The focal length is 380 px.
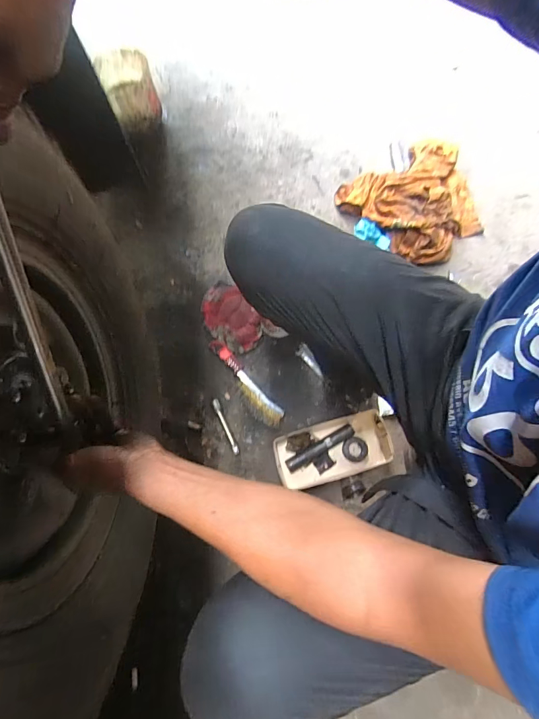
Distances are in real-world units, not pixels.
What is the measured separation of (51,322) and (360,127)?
41.58 inches

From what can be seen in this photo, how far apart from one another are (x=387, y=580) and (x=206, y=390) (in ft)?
2.035

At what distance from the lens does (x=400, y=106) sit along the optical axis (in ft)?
3.698

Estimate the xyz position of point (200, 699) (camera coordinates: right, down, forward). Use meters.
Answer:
(-0.053, 0.263, 0.295)

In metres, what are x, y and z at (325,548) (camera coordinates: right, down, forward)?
(0.044, 0.149, 0.302)

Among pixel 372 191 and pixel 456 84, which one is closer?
pixel 372 191

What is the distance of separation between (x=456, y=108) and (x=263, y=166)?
0.619 meters

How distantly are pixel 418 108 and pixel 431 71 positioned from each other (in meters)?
0.091

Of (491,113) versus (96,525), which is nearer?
(96,525)

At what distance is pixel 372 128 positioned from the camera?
114.9 centimetres

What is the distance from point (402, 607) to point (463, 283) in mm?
811

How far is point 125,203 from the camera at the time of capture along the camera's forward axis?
0.950 meters

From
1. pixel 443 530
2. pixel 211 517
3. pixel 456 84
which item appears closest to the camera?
pixel 211 517

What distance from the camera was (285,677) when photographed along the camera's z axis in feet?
0.956

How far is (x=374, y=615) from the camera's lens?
269 mm

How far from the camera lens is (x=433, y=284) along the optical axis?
46.7 cm

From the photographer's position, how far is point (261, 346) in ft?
2.838

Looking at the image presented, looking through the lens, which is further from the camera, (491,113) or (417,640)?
(491,113)

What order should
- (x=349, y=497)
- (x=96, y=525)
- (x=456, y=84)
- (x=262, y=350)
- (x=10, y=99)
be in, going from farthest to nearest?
(x=456, y=84)
(x=262, y=350)
(x=349, y=497)
(x=96, y=525)
(x=10, y=99)

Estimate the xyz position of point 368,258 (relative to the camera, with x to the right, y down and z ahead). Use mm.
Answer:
(118, -121, 456)

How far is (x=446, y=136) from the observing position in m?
1.185

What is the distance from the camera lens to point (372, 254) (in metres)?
0.458

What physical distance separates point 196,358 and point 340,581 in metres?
0.627
